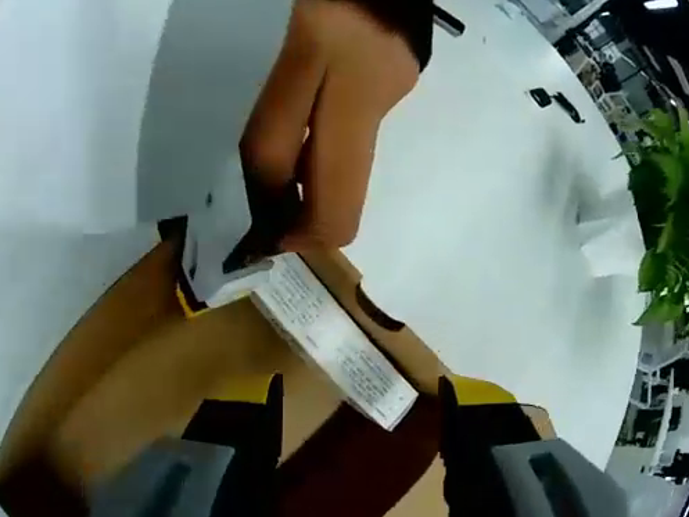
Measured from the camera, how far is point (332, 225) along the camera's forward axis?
0.09 meters

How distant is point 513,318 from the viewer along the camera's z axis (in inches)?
10.93

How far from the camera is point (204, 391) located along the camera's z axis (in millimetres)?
167

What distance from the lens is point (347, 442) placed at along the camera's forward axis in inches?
6.71

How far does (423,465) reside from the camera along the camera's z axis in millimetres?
116

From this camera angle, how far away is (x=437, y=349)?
0.769 feet

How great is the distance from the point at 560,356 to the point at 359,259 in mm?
325

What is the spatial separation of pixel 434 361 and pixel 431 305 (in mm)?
117

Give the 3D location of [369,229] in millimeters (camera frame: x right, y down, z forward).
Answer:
(20, -24, 236)

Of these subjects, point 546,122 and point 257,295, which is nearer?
point 257,295

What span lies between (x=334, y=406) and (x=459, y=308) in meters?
0.14

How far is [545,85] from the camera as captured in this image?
527 mm

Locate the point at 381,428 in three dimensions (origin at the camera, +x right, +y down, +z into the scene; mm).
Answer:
(23, 109, 162)

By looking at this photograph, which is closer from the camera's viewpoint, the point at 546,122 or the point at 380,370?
the point at 380,370

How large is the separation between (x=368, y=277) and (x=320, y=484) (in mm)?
157

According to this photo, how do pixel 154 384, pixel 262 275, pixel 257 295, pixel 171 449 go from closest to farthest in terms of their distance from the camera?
pixel 171 449
pixel 262 275
pixel 257 295
pixel 154 384

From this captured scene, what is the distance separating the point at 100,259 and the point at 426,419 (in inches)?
9.37

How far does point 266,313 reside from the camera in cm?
14.1

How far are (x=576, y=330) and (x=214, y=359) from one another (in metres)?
0.47

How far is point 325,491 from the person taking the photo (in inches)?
5.42

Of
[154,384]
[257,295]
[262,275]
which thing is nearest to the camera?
[262,275]

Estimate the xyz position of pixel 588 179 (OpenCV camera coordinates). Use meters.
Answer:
(0.561, -0.175, 0.478)
